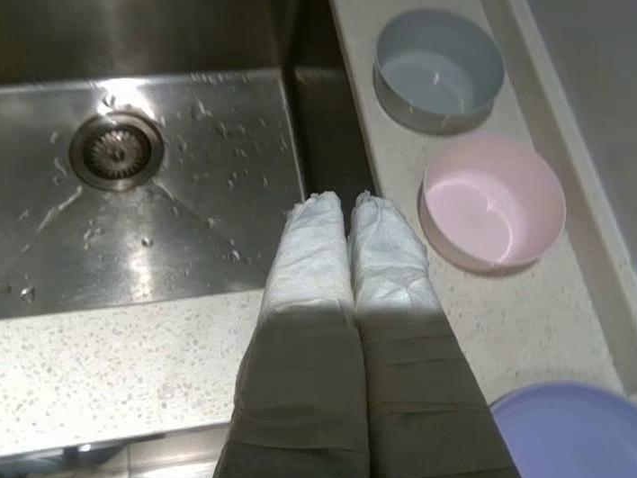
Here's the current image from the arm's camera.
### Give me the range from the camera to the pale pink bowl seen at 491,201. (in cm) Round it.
Roughly 53 cm

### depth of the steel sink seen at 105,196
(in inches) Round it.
Roughly 28 in

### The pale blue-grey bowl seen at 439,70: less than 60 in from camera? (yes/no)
Yes

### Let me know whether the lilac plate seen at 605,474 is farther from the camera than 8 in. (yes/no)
Yes

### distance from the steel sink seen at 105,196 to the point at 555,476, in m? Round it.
Roughly 0.57 m

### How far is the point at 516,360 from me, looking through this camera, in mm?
Roughly 461 mm

